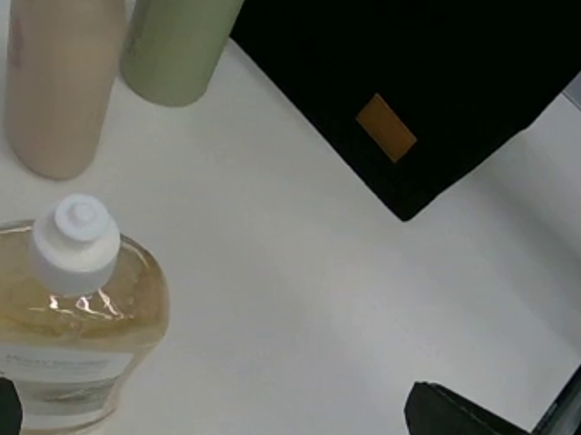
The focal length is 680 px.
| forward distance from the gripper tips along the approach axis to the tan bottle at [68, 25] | 258 mm |
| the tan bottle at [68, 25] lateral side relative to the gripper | left |
